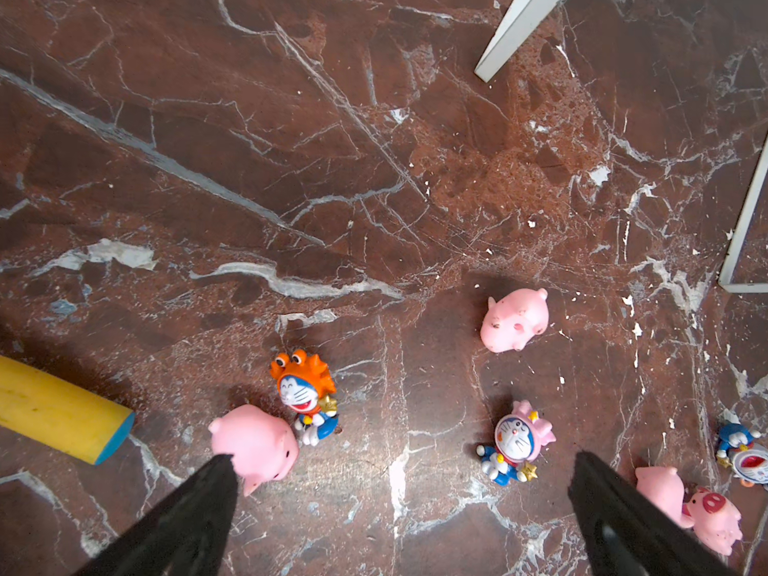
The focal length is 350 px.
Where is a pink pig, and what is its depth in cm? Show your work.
Pixel: (257, 445)
Edges: (235, 408), (273, 481)
Size in the image = √((273 − 235)² + (481 − 408)²) = 82 px
Real size ≈ 4.2 cm
Depth = focal length × real size / size in the image = 350 × 4.2 / 82 = 17.9 cm
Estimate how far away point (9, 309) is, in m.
0.176
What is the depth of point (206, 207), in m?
0.203
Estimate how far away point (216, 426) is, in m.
0.178
